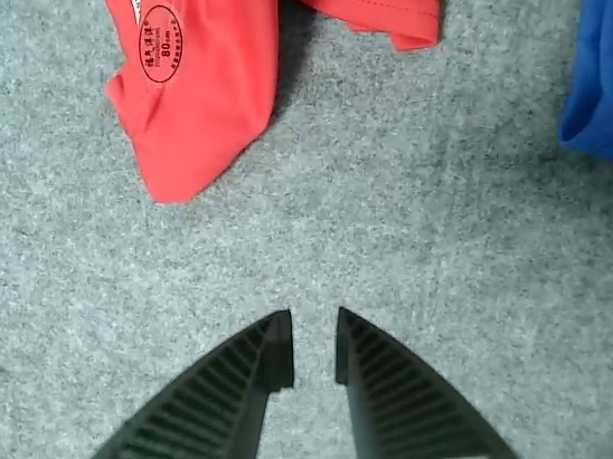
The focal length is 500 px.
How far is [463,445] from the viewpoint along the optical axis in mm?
83

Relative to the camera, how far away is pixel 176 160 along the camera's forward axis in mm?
236

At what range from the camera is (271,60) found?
206mm

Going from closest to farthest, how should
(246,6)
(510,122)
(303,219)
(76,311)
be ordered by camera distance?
(246,6), (510,122), (303,219), (76,311)

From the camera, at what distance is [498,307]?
8.63 inches

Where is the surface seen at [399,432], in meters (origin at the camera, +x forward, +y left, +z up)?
(0.088, -0.016, -0.036)

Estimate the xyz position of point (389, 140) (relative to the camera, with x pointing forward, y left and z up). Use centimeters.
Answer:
(22.7, -3.7, 4.0)

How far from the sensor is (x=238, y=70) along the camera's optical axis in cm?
22.6

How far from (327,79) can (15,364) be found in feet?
0.757

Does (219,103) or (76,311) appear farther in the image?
(76,311)

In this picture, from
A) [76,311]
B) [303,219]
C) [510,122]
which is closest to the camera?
[510,122]

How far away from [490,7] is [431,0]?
2.8 centimetres

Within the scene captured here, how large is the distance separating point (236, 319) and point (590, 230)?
0.165 metres

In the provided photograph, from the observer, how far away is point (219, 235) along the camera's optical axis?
251 millimetres

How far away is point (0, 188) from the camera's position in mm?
281

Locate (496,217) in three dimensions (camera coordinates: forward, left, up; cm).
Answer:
(21.8, -8.2, 0.5)

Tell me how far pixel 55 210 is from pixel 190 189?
0.280ft

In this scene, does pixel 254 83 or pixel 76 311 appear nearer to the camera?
pixel 254 83

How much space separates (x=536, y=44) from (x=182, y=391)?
19.5cm

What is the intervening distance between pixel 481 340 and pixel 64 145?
0.229 meters

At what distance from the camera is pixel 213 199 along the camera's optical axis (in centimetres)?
25.0

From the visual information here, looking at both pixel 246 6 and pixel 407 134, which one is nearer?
pixel 246 6

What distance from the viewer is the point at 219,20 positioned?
0.738 ft
